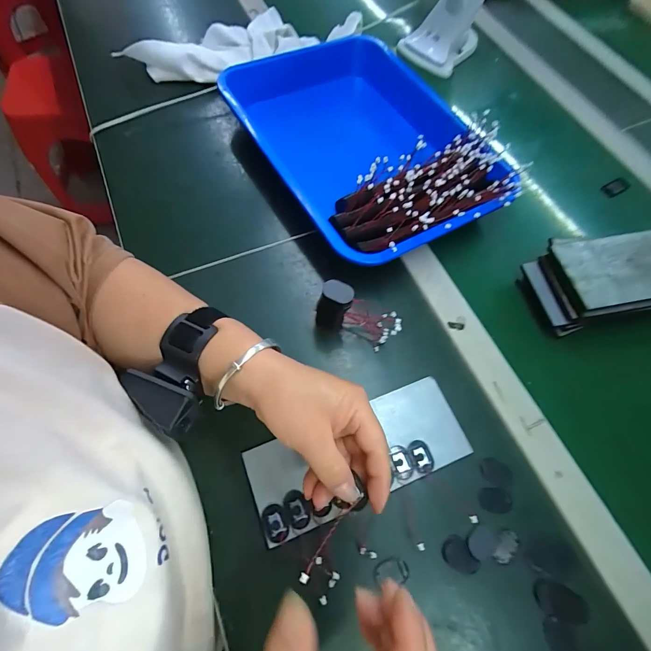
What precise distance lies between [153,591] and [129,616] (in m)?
0.015

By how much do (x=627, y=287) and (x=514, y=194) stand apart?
150mm

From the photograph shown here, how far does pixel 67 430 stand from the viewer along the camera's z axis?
0.189 metres

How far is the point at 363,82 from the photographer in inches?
21.54

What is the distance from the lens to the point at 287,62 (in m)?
0.496

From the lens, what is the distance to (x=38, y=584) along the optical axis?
0.175 m

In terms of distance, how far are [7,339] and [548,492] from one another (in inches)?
16.40

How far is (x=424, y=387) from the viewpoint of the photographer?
34.2 centimetres

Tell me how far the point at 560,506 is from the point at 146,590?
0.332 m

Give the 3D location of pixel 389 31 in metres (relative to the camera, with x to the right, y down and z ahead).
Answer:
(0.113, -0.516, 0.603)

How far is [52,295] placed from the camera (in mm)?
232

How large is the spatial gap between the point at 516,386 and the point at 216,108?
0.545 meters

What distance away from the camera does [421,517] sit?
0.300m

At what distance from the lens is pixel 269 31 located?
0.506 m

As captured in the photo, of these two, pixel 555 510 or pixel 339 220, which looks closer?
pixel 555 510

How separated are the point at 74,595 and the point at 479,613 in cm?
28.7

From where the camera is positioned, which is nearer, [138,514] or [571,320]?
[138,514]

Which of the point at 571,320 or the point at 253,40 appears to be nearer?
the point at 571,320

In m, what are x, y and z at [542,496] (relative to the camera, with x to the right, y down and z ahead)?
(0.195, 0.154, 0.308)

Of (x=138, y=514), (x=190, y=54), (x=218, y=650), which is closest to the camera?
(x=138, y=514)

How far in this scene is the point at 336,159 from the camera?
0.571 metres

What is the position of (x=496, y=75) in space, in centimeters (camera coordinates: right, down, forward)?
(28.6, -41.8, 57.3)

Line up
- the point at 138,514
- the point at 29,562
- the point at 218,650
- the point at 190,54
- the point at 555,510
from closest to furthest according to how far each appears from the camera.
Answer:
1. the point at 29,562
2. the point at 138,514
3. the point at 218,650
4. the point at 555,510
5. the point at 190,54
